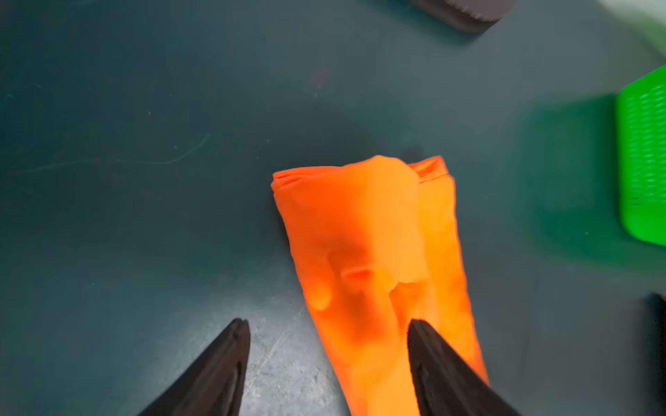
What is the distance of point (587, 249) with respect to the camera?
266mm

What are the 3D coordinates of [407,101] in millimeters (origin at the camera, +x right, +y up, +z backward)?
(71, 89, -217)

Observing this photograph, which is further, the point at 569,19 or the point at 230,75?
the point at 569,19

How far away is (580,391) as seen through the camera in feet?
0.792

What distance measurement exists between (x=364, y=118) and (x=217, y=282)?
0.167 meters

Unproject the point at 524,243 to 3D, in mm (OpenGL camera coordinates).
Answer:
(201, -39, -241)

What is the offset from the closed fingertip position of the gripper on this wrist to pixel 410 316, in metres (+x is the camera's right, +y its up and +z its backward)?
(0.052, -0.019, -0.057)

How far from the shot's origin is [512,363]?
22.1cm

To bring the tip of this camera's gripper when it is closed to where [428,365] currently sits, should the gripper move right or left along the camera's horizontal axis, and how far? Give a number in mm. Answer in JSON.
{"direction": "right", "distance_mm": 33}

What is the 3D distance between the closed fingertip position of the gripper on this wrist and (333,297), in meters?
0.051

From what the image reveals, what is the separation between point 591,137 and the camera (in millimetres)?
288

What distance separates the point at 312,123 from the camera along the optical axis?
0.189 metres

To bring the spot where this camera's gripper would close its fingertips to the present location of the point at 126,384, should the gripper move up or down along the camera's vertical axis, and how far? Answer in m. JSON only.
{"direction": "down", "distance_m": 0.053}

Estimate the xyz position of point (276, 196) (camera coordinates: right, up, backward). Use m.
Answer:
(-0.037, 0.004, -0.159)

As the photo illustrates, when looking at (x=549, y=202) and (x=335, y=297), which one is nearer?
(x=335, y=297)

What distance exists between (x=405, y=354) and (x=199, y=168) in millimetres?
178

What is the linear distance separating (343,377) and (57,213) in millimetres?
197

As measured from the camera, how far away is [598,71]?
30.7 centimetres

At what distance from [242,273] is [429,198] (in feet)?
0.523

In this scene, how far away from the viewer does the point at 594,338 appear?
0.255 meters

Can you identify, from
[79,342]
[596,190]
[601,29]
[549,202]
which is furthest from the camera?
[601,29]

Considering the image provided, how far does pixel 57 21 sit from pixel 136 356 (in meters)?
0.207

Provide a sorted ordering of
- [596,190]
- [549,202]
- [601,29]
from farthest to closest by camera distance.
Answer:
1. [601,29]
2. [596,190]
3. [549,202]

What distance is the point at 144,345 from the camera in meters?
0.145

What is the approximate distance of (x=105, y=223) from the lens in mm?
146

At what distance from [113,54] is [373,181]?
7.54 inches

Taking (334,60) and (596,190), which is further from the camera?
(596,190)
